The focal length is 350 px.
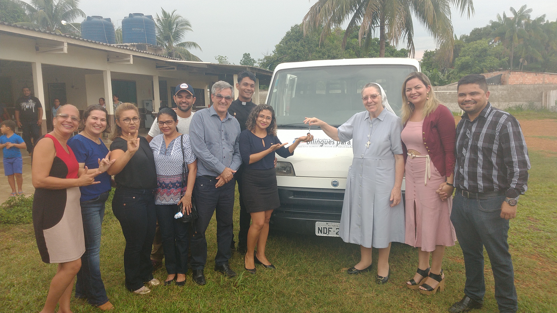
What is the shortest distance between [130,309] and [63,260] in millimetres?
751

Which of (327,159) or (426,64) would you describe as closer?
(327,159)

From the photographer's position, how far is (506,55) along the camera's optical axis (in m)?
57.6

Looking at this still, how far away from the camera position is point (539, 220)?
5.29 metres

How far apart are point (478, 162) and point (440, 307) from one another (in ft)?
4.34

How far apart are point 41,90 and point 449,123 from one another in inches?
430

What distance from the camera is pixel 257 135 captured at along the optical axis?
11.7ft

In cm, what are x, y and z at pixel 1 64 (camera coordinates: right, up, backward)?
(-1047, 348, -1339)

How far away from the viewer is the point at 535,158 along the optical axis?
10656mm

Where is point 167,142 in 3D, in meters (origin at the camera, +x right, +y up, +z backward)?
(-1.06, 0.13, -3.38)

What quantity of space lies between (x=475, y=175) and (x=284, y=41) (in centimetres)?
3666

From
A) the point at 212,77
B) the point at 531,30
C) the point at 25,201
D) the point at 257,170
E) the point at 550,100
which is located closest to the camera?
the point at 257,170

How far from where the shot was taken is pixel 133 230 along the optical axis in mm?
3100

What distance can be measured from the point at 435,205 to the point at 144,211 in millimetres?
2572

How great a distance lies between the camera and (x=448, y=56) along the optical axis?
13117 millimetres

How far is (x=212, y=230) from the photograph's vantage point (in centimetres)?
506

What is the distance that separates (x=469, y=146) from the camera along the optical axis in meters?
2.82

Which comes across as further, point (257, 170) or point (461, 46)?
point (461, 46)

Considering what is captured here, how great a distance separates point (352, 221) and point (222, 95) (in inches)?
69.5

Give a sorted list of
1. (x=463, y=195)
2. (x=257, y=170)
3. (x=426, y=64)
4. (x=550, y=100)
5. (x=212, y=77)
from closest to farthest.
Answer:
(x=463, y=195)
(x=257, y=170)
(x=212, y=77)
(x=550, y=100)
(x=426, y=64)

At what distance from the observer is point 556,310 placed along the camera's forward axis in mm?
2982

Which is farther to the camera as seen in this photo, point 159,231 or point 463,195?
point 159,231

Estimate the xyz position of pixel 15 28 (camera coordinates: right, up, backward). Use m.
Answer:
(-6.24, 3.03, -8.41)
